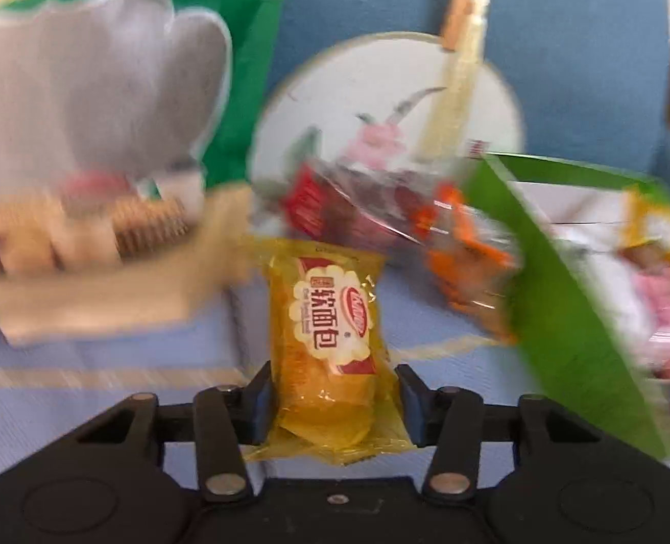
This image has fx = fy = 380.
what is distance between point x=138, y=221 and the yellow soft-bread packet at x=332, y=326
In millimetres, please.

About 84 mm.

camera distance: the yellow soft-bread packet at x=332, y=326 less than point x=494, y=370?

yes

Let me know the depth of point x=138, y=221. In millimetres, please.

Roughly 132 mm.

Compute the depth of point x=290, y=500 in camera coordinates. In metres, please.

0.056 m, roughly.

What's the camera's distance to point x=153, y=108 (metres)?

I'd estimate 0.120 m.

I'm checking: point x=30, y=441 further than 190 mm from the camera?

no

